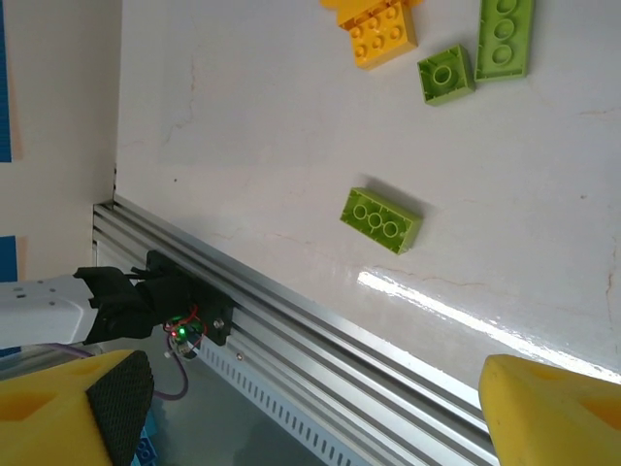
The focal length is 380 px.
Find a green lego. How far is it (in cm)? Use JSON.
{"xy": [374, 216], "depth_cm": 32.5}
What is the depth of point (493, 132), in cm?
27.5
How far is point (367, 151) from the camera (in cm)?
34.1
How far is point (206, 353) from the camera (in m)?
0.54
